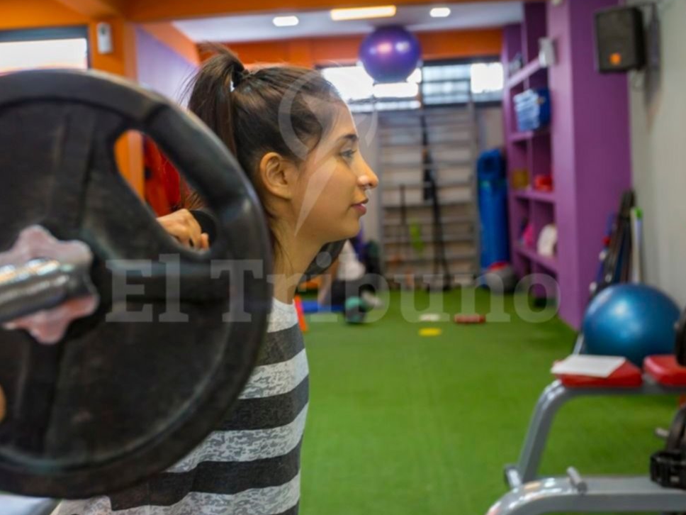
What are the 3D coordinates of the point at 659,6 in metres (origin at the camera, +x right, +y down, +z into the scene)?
(1.92, -1.53, 5.23)

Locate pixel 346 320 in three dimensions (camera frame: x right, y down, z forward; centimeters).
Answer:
(3, 55, 758)

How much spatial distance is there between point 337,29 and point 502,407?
248 inches

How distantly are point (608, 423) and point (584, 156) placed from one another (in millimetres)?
2516

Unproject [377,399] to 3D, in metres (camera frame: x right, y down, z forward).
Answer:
(0.19, 0.80, 4.84)

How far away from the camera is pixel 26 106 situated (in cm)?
49

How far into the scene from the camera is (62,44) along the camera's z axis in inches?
286

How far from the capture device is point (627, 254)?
5847 mm

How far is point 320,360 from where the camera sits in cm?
602

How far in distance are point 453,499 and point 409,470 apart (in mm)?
372

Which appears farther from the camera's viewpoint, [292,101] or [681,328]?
[681,328]

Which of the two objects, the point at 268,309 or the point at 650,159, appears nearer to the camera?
the point at 268,309

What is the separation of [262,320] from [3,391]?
0.17 m

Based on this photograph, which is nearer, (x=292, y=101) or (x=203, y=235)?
(x=203, y=235)

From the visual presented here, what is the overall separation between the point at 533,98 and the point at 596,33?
6.25 feet

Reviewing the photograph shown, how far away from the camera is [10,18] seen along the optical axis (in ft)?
23.1

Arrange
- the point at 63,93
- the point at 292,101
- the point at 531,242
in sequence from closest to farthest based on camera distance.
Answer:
the point at 63,93 < the point at 292,101 < the point at 531,242

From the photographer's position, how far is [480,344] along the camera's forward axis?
6.39 metres

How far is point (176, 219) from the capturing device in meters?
0.87

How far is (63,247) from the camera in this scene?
491mm

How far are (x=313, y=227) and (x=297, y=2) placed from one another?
234 inches

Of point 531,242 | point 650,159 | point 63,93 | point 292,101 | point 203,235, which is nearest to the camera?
point 63,93

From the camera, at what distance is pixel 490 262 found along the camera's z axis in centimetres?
1010
